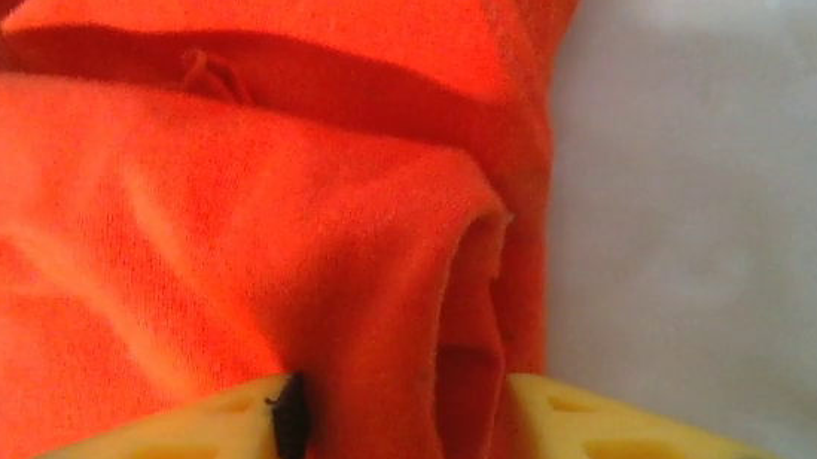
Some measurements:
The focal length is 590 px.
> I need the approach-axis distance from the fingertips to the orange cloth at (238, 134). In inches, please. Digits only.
0.9
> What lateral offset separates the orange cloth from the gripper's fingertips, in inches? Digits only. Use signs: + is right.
-1.1
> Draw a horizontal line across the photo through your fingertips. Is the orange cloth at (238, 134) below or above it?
above
